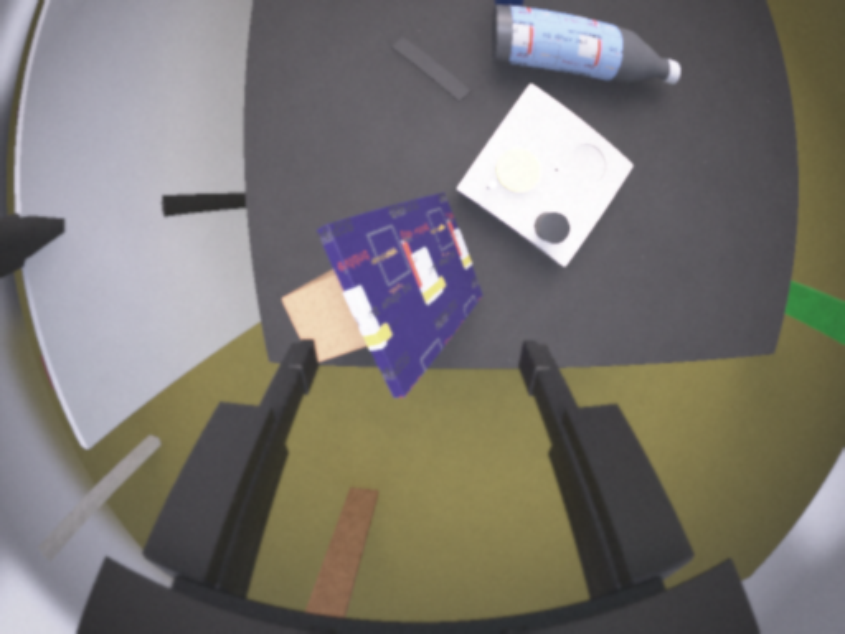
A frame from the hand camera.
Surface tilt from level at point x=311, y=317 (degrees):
0 deg
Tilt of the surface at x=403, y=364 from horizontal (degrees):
69 deg
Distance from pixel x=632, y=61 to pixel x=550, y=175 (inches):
6.5 inches
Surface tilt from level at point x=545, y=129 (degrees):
0 deg
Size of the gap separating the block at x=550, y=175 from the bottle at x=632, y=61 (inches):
1.0 inches
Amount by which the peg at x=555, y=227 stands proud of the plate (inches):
1.1 inches
